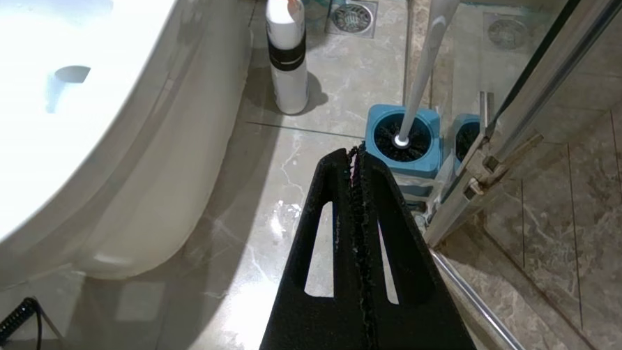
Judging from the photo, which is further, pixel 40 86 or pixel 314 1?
pixel 314 1

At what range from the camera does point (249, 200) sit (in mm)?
731

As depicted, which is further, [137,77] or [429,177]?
[429,177]

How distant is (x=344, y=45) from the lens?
87.9cm

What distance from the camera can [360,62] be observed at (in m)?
0.85

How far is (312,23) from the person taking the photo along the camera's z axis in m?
0.91

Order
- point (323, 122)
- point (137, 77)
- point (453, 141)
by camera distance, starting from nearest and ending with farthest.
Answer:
point (137, 77) → point (453, 141) → point (323, 122)

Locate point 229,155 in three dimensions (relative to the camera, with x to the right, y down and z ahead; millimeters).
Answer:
(-141, -34, 769)

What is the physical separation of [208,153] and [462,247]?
1.341 ft

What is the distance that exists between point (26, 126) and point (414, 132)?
1.655ft

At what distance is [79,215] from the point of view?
14.86 inches

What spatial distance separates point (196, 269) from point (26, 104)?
323 millimetres

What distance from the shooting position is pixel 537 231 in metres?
0.55

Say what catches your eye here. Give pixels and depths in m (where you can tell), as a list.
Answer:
- brush (433, 40)
- holder (377, 123): 0.609 m
- white bottle (288, 47): 0.663 m

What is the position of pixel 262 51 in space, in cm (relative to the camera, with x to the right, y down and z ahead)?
(-9.5, -23.9, 87.6)

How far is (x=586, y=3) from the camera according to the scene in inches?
11.04

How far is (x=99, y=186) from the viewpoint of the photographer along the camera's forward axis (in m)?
0.38

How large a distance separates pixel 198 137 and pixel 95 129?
0.991 feet
